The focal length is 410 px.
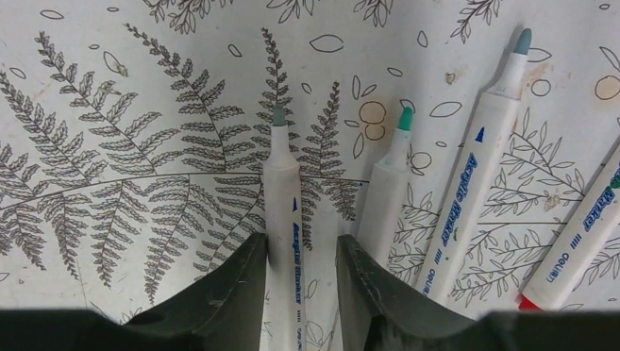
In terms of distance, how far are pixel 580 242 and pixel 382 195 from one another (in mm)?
72

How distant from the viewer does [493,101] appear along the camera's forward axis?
5.15 inches

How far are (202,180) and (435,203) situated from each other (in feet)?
0.277

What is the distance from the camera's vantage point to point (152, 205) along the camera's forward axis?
147 mm

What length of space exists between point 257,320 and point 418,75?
0.092m

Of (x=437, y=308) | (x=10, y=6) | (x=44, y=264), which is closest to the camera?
(x=437, y=308)

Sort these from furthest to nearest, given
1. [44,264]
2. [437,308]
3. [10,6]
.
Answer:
[44,264] > [10,6] > [437,308]

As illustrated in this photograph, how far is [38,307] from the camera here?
16.4 cm

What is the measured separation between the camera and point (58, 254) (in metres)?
0.152

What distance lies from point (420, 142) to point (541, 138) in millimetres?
42

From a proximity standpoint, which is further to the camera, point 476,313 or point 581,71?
point 476,313

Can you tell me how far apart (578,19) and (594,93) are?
25 millimetres

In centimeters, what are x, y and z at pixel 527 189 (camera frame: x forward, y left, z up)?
(14.7, -7.8, -0.5)

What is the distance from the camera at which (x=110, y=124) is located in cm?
13.8

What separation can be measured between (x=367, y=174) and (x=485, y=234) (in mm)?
51

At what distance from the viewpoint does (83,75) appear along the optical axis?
0.134 metres

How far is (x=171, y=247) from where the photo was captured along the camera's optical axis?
15.2 centimetres

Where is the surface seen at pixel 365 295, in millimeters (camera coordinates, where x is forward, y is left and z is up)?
(88, -12, -26)

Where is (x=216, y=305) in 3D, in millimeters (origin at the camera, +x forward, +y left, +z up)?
(81, 19, -26)

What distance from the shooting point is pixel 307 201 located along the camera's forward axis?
14.7 centimetres

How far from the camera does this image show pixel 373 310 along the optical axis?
0.256 ft

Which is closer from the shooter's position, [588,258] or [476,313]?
[588,258]

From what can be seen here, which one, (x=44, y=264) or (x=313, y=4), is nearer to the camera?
(x=313, y=4)
